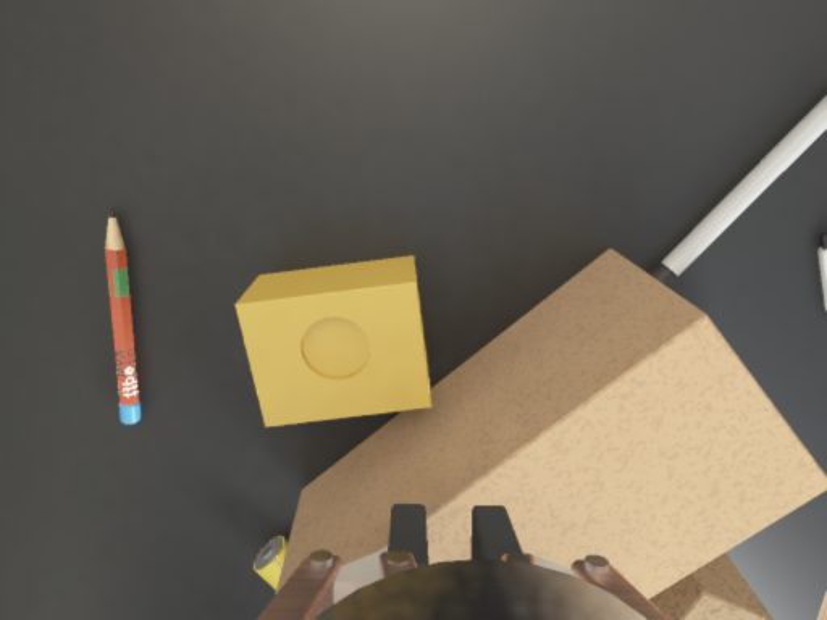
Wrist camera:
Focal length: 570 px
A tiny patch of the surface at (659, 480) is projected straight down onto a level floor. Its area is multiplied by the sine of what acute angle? About 90 degrees
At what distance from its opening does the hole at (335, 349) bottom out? About 0.4 centimetres
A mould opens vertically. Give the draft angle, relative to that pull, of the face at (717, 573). About 0 degrees
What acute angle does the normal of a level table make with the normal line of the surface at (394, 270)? About 90 degrees
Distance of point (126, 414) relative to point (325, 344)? About 11.5 centimetres
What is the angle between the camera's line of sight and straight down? About 20 degrees
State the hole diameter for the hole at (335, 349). About 2.8 centimetres
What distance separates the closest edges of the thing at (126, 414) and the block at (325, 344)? About 5.7 centimetres
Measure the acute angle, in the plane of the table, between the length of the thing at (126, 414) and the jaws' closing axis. About 86 degrees
